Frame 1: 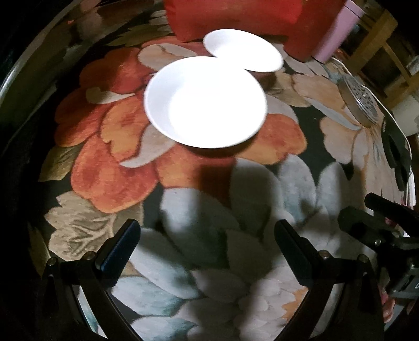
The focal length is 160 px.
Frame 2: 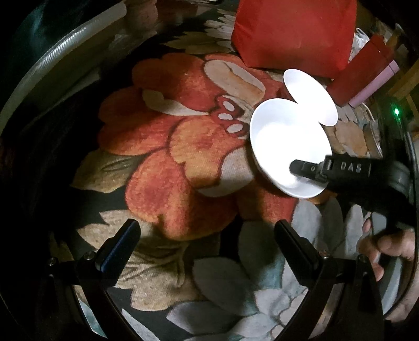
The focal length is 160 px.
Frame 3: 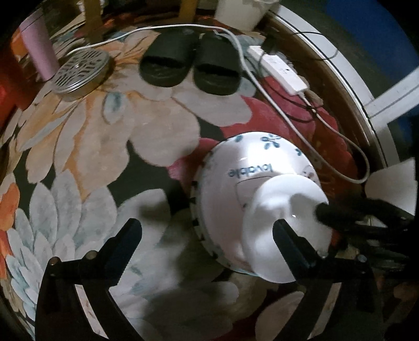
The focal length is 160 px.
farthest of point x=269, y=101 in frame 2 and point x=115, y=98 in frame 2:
point x=115, y=98 in frame 2
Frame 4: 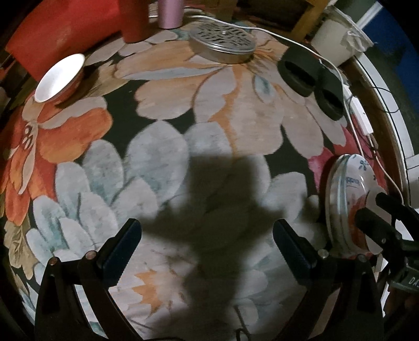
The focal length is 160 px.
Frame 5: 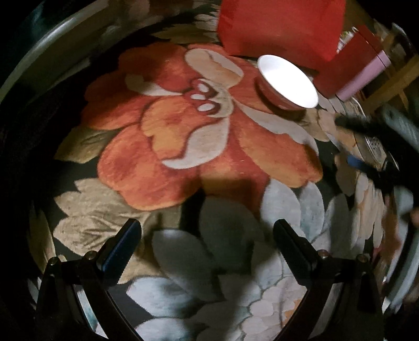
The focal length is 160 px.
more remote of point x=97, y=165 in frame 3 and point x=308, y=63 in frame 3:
point x=308, y=63 in frame 3
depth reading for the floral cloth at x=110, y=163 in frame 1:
16.1 centimeters
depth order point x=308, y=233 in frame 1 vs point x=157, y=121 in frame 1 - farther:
point x=308, y=233 in frame 1
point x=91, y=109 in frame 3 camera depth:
20.7 centimeters
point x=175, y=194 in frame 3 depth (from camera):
21.1 centimeters
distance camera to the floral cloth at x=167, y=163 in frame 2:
17.4 centimeters
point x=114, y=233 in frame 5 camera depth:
14.3 centimeters
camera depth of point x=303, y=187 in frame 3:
15.0 centimeters
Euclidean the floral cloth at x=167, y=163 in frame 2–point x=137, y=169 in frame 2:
3.6 centimeters
